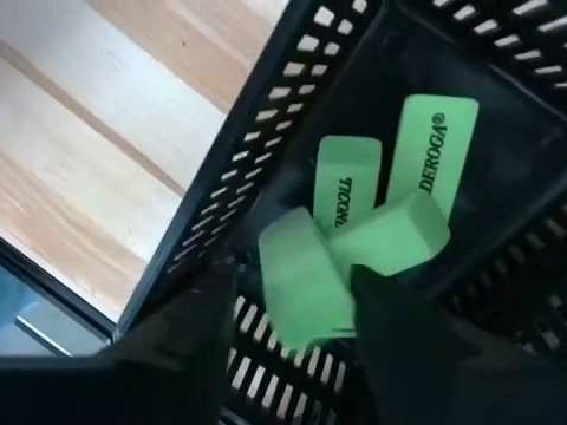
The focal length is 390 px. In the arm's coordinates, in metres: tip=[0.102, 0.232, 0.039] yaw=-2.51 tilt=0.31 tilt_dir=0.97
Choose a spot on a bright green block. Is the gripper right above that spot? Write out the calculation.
Bright green block: at (302, 278)
Going straight down, the gripper lands at: (304, 249)
Gap right in the image ≈ 0.001 m
Gap up in the image ≈ -0.007 m
Image right, in the arm's axes = (cos(yaw), sin(yaw)) = (cos(-2.51), sin(-2.51)) = (-0.807, -0.590)
Image up, in the arm's axes = (-sin(yaw), cos(yaw)) = (0.590, -0.807)
Move = gap right · image right + gap up · image up = 0.001 · (-0.807, -0.590) + (-0.007) · (0.590, -0.807) = (-0.005, 0.005) m
Goal = tip + move = (0.102, 0.232) + (-0.005, 0.005) = (0.097, 0.237) m
Distance to move = √((-0.005)² + 0.005²) = 0.007 m
Lined up (within 0.02 m)? 0.007 < 0.02, so yes
